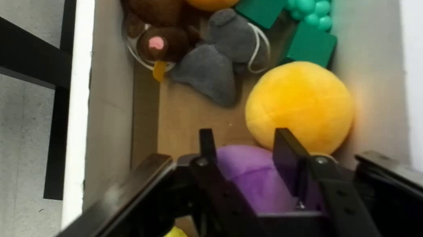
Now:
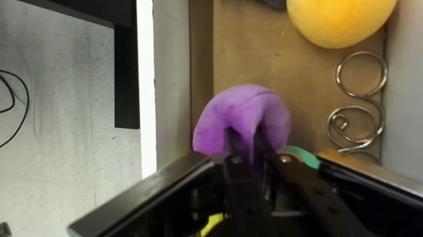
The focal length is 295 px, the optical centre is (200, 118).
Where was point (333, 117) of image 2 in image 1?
hidden
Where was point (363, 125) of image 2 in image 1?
hidden
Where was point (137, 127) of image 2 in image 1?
hidden
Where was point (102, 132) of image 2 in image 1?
[27, 203]
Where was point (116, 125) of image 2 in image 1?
[45, 196]
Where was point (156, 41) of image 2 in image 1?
[89, 134]
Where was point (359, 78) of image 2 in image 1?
hidden
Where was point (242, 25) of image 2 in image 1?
[189, 113]
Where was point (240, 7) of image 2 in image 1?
[187, 95]
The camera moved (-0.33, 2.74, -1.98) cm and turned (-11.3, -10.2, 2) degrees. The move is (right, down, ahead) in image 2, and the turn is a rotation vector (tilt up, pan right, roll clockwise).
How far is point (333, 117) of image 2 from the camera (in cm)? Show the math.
In image 1: hidden, so can't triangulate
Estimated depth ≈ 22.9 cm
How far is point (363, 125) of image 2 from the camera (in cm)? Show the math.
In image 1: hidden, so can't triangulate
Estimated depth ≈ 22.6 cm
